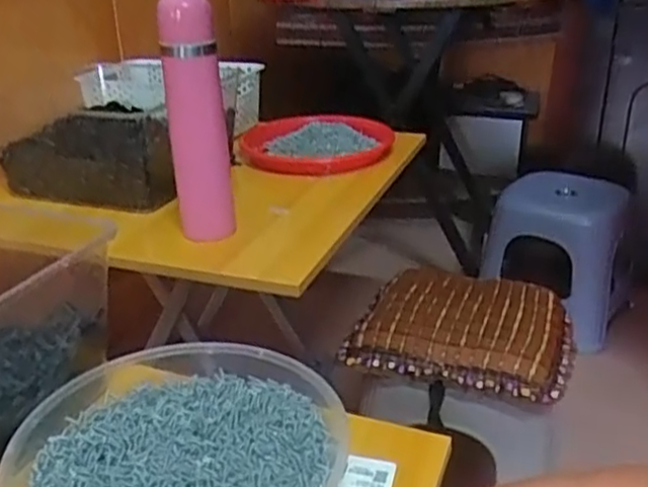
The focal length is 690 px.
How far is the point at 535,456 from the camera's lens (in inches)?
52.96

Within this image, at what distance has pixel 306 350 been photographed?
55.61 inches

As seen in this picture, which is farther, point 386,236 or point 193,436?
point 386,236

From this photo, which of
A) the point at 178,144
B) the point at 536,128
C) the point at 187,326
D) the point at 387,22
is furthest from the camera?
the point at 536,128

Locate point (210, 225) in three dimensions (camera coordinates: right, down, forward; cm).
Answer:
(-14.4, -2.3, 86.8)

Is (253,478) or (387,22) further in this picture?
(387,22)

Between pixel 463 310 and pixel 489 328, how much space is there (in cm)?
5.2

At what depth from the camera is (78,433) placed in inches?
19.97

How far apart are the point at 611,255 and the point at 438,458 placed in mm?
1107

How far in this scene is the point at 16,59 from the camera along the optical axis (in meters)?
1.507

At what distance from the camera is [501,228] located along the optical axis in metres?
1.602

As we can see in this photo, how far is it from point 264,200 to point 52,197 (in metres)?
0.326

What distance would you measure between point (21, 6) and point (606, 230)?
4.310 ft

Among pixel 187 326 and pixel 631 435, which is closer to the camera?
pixel 187 326

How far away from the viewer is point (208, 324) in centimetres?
136.2

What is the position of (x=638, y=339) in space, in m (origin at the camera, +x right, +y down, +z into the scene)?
(0.716, 0.219, 1.567)

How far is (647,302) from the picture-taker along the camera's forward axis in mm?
1558

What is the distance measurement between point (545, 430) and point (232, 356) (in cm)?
97.1

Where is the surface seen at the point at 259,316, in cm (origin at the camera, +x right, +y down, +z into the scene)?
(-12.7, 14.4, 136.2)

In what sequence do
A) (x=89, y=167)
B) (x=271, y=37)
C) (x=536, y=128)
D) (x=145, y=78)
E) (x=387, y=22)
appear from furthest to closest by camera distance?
(x=536, y=128) > (x=271, y=37) > (x=387, y=22) > (x=145, y=78) > (x=89, y=167)

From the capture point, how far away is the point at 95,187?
3.162 feet

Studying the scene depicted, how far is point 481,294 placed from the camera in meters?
1.075

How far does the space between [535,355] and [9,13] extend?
1.249 m
